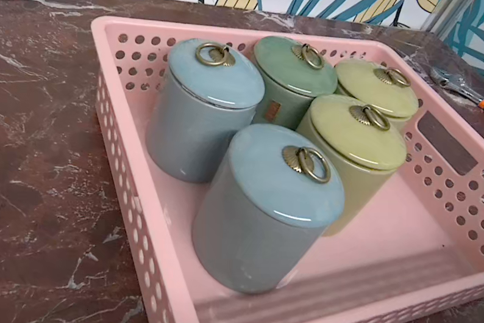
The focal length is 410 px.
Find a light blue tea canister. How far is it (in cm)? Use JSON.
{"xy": [213, 84], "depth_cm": 29.9}
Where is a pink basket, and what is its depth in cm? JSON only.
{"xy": [457, 226], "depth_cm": 38.9}
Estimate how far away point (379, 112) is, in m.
0.355
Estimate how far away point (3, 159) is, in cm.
31.5
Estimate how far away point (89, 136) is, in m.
0.357
